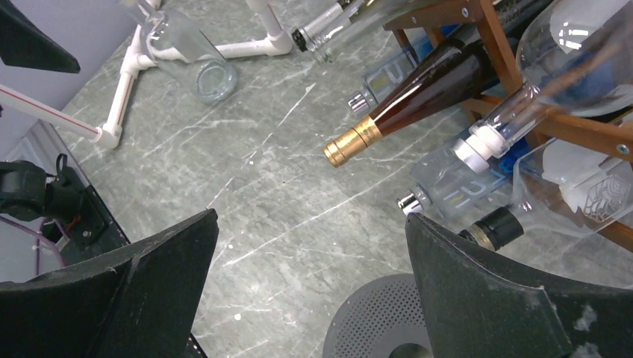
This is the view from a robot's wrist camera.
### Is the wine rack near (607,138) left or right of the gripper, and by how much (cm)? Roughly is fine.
Something like 19 centimeters to the right.

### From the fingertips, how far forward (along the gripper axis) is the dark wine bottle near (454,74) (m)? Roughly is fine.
Approx. 0.20 meters.

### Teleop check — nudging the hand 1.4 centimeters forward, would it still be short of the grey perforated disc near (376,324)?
Yes.

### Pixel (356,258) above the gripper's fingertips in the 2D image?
No.

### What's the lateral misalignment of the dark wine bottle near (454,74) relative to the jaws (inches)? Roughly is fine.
For the dark wine bottle near (454,74): 5 inches to the right.

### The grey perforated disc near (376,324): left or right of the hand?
Right for the grey perforated disc near (376,324).

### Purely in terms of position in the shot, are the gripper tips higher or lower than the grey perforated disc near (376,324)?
The gripper tips are higher in the shot.

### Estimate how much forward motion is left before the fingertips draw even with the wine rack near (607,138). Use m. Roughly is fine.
I'd say 0.08 meters.

